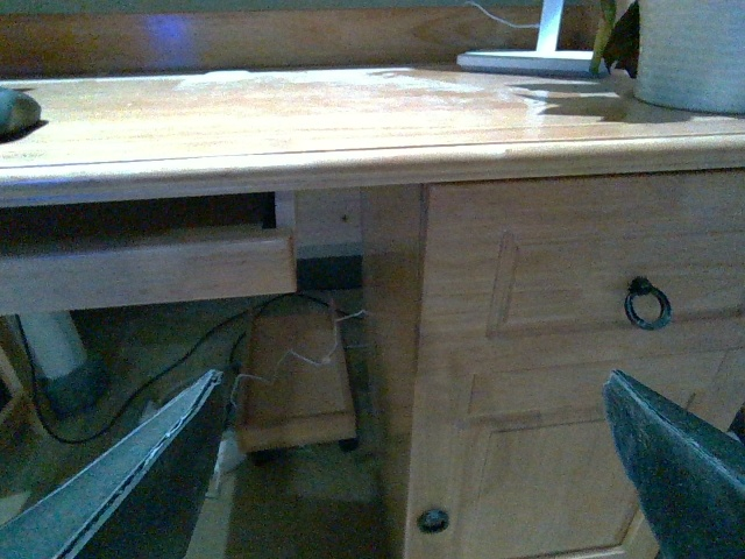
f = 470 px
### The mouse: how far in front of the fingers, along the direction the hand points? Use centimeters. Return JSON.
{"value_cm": 31.4}

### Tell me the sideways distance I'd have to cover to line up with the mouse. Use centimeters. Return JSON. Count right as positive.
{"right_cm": -29.3}

